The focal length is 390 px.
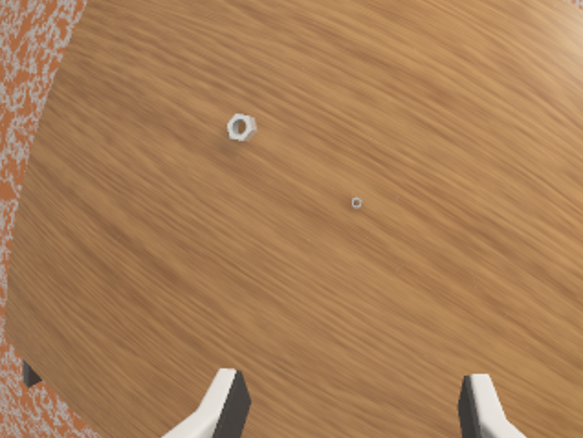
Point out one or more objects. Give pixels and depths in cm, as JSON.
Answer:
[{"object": "nut", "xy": [248, 129], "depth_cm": 39.2}]

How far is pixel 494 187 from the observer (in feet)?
1.08

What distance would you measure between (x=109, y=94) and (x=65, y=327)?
0.35 m

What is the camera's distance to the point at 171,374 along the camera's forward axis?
48.0cm

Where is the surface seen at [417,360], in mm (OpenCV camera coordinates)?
(126, 144, 369)

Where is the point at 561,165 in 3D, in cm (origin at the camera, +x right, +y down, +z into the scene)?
(24.8, -5.7, 30.5)

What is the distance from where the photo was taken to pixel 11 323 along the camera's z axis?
614 millimetres

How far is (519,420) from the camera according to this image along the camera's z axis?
336 mm

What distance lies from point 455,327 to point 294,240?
184 mm

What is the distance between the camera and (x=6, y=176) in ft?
5.77

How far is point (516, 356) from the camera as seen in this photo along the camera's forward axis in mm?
334

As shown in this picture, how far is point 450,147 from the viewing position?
341mm

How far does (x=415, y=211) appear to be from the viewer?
0.36 m
